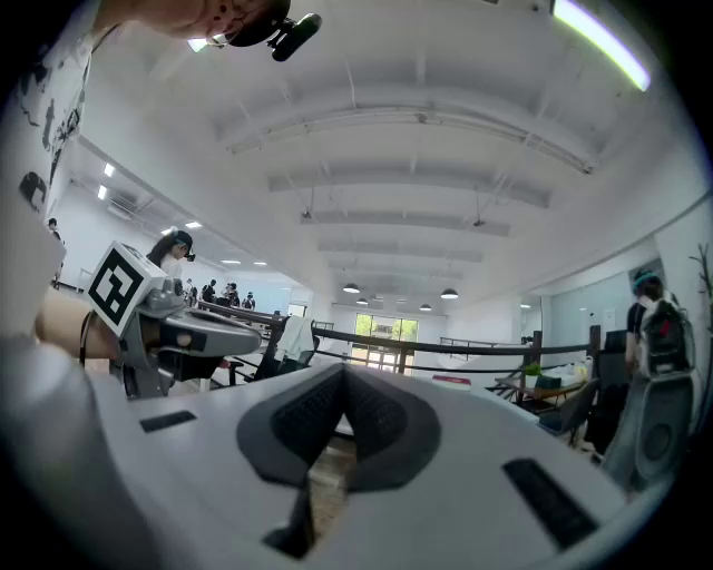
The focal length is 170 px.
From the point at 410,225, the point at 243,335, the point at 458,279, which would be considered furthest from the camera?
the point at 458,279

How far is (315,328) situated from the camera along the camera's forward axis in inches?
68.28

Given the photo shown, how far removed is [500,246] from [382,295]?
4.42 metres

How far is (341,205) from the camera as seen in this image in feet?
13.06

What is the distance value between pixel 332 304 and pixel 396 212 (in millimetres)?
4231

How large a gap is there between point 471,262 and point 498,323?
2248 mm

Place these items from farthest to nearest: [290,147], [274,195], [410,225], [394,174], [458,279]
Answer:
[458,279], [410,225], [274,195], [394,174], [290,147]

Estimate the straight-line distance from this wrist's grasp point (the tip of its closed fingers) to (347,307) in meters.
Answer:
6.57

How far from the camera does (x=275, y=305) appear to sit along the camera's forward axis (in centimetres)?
568.2

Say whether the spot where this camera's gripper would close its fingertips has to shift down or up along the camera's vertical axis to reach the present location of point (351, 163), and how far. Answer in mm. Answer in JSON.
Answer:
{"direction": "up", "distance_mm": 2204}

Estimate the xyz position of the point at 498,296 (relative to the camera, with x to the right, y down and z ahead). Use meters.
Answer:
(4.369, 0.413, 3.931)

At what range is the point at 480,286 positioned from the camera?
4.83 m

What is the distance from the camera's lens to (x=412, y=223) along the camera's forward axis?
400.6 centimetres

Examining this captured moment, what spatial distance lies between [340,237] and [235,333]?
17.642ft

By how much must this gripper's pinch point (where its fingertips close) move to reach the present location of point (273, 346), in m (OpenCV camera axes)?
(-0.695, 0.552, 1.345)

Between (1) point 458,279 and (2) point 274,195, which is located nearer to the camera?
(2) point 274,195

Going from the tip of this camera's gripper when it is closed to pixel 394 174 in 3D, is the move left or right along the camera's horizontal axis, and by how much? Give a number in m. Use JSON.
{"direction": "right", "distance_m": 0.852}

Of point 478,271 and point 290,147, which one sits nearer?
point 290,147

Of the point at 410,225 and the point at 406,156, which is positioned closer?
the point at 406,156

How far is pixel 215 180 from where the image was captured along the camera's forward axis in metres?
2.29

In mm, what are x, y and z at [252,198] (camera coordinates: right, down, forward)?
(-2054, -1801, 3108)

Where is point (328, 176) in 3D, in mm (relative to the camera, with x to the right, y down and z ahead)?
(-389, -2051, 2923)

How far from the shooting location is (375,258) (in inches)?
239.13

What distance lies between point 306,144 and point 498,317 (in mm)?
6158

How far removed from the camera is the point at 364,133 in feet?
6.76

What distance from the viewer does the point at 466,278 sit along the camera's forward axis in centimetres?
586.7

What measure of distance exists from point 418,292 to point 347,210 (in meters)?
4.44
